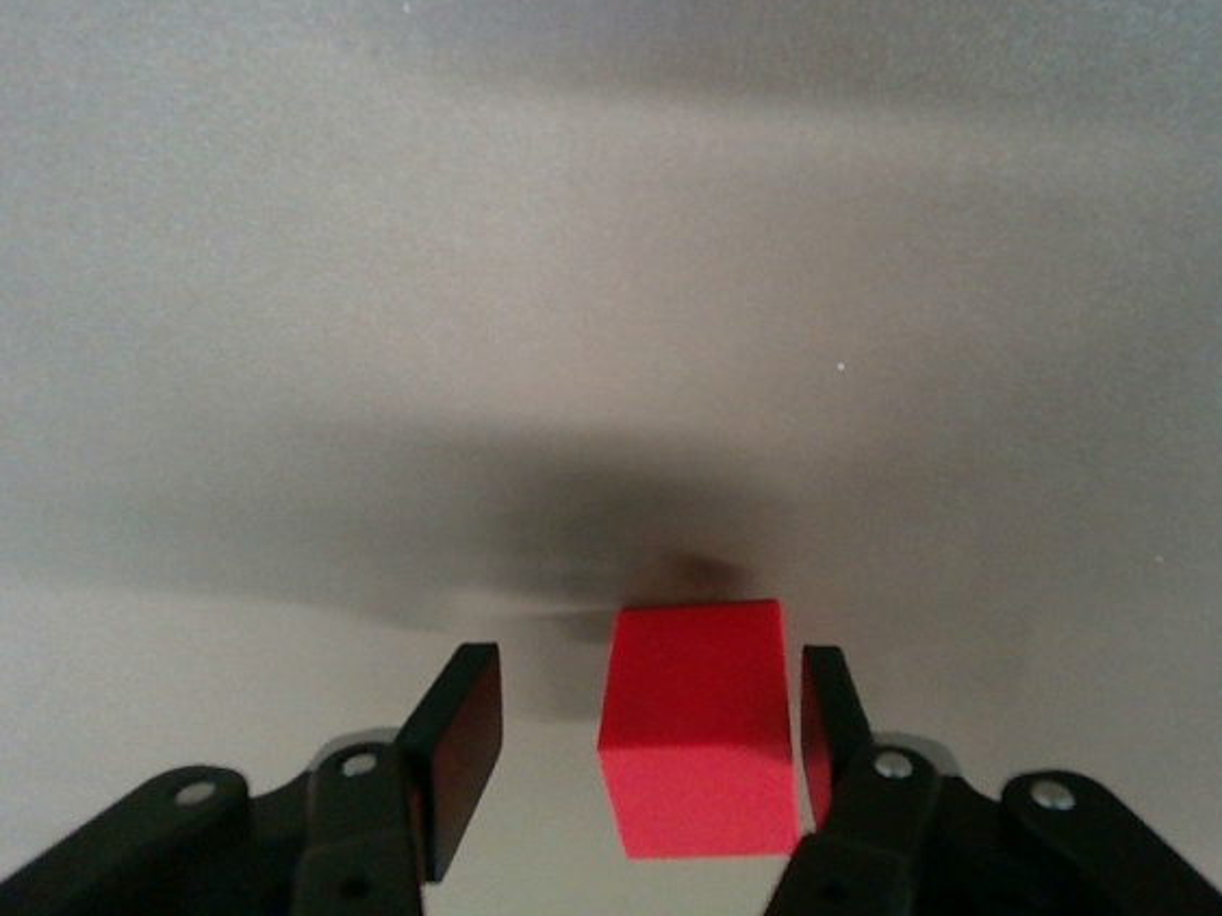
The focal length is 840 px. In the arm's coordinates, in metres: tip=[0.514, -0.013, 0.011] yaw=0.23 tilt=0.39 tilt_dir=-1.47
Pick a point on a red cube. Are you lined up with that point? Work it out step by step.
Red cube: pixel (695, 732)
Where the gripper would land: (648, 722)
Error right in the image ≈ 0.010 m
Error up in the image ≈ 0.016 m
Image right, in the arm's axes = (cos(yaw), sin(yaw)) = (cos(0.23), sin(0.23)) = (0.974, 0.228)
Image up, in the arm's axes = (-sin(yaw), cos(yaw)) = (-0.228, 0.974)
Move = error right × image right + error up × image up = 0.010 × (0.974, 0.228) + 0.016 × (-0.228, 0.974) = (0.006, 0.018) m
Goal = tip + move = (0.514, -0.013) + (0.006, 0.018) = (0.520, 0.005) m
Distance to move = √(0.006² + 0.018²) = 0.019 m
Lined up (within 0.02 m)? 0.019 < 0.02, so yes
